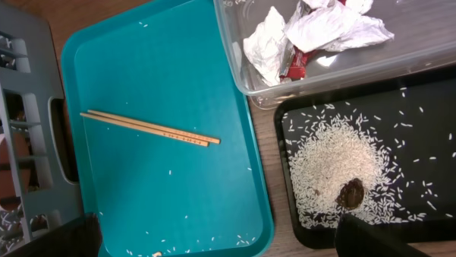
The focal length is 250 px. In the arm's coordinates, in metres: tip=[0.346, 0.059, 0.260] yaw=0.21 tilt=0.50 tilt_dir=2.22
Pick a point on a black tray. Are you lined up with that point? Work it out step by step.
Black tray: at (434, 86)
Spot straight below the gripper: (260, 165)
Error right in the picture ≈ 0.212 m
Error up in the picture ≈ 0.102 m
Picture right, in the arm's axes = (cos(yaw), sin(yaw)) = (cos(0.21), sin(0.21)) = (0.978, 0.208)
Picture up, in the arm's axes = (-sin(yaw), cos(yaw)) = (-0.208, 0.978)
Move = error right * picture right + error up * picture up = 0.212 * (0.978, 0.208) + 0.102 * (-0.208, 0.978) = (0.186, 0.144) m
Target = tip + move = (0.346, 0.059) + (0.186, 0.144) = (0.532, 0.203) m
Length of the move = sqrt(0.186^2 + 0.144^2) = 0.235 m
Lined up (within 0.02 m)? 0.235 >= 0.02, so no
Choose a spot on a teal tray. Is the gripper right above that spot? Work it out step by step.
Teal tray: at (174, 194)
Spot straight below the gripper: (260, 165)
Error right in the picture ≈ -0.133 m
Error up in the picture ≈ -0.049 m
Picture right, in the arm's axes = (cos(yaw), sin(yaw)) = (cos(0.21), sin(0.21)) = (0.978, 0.208)
Picture up, in the arm's axes = (-sin(yaw), cos(yaw)) = (-0.208, 0.978)
Move = error right * picture right + error up * picture up = -0.133 * (0.978, 0.208) + (-0.049) * (-0.208, 0.978) = (-0.120, -0.076) m
Target = tip + move = (0.346, 0.059) + (-0.120, -0.076) = (0.226, -0.017) m
Length of the move = sqrt((-0.120)^2 + (-0.076)^2) = 0.142 m
Lined up (within 0.02 m)? 0.142 >= 0.02, so no
